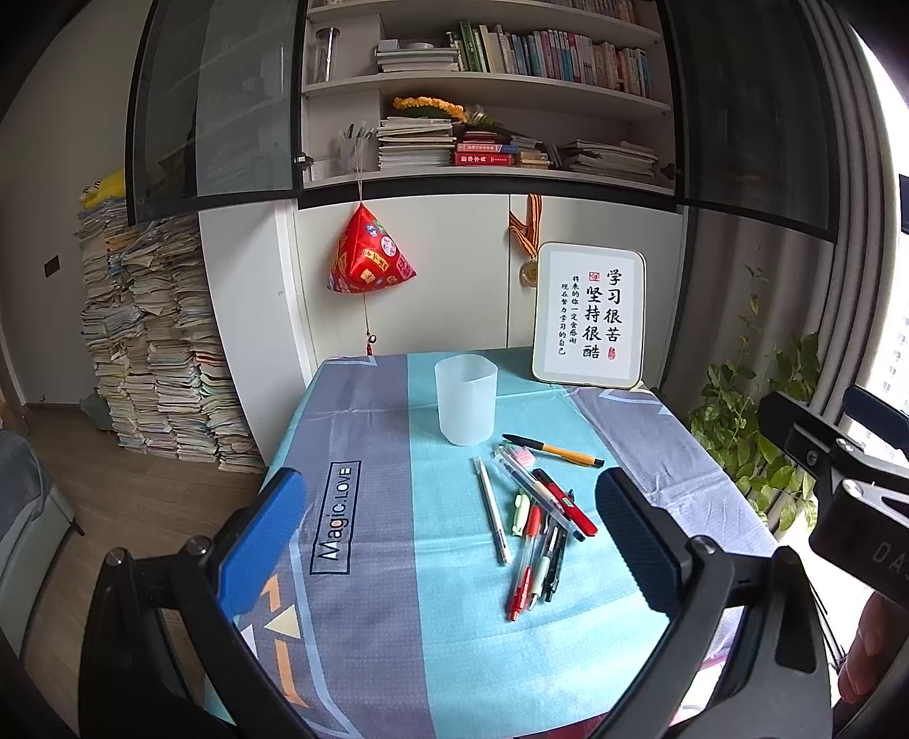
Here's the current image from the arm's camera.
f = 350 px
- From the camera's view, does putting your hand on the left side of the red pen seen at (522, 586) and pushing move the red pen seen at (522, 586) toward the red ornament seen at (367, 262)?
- No.
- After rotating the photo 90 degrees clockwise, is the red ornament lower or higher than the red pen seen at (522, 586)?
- Higher.
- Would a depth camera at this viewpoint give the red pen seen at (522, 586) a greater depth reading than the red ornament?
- No.
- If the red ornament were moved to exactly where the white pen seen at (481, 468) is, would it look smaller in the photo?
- No.
